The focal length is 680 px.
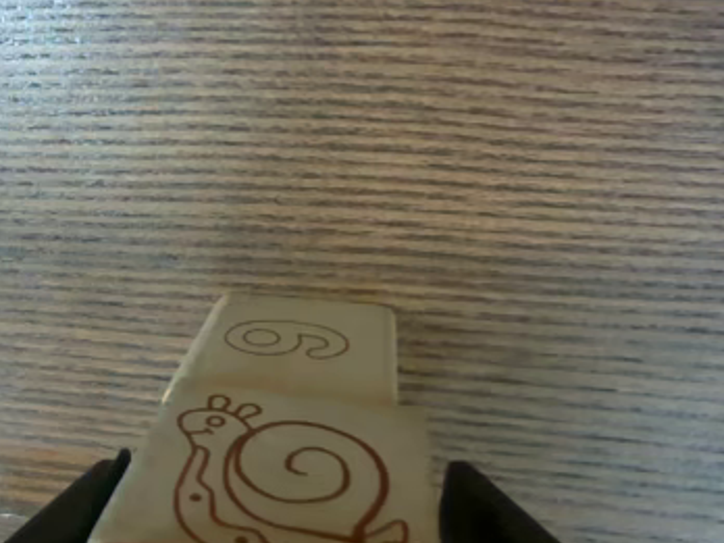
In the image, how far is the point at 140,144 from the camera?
10.6 cm

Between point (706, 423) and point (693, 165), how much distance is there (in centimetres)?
4.4

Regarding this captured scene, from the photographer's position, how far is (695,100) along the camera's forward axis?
101 millimetres

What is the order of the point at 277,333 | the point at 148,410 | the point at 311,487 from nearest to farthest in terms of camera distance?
the point at 311,487 → the point at 277,333 → the point at 148,410

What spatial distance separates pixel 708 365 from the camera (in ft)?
0.377

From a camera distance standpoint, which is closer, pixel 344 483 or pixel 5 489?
pixel 344 483

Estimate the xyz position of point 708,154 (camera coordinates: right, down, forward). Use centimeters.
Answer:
(5.0, -1.7, 10.3)

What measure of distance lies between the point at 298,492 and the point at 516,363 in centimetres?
6.0

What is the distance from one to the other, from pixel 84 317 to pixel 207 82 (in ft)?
0.159

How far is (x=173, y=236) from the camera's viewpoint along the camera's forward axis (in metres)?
0.111

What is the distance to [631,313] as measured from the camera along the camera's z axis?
112mm

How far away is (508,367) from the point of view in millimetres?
117

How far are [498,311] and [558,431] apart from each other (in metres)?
0.025

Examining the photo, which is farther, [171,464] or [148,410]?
[148,410]

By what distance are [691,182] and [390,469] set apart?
0.066 m

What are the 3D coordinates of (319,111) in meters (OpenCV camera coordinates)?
(-0.007, -0.025, 0.103)

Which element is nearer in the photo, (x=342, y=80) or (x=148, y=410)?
(x=342, y=80)

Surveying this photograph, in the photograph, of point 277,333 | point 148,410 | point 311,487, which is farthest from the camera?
point 148,410

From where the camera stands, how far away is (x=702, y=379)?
11.6cm

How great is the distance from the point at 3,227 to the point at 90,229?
0.016m

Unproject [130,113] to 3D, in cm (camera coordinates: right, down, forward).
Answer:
(-3.7, -2.5, 10.5)

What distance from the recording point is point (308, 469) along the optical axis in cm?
6.9

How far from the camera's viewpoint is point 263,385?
8.4cm
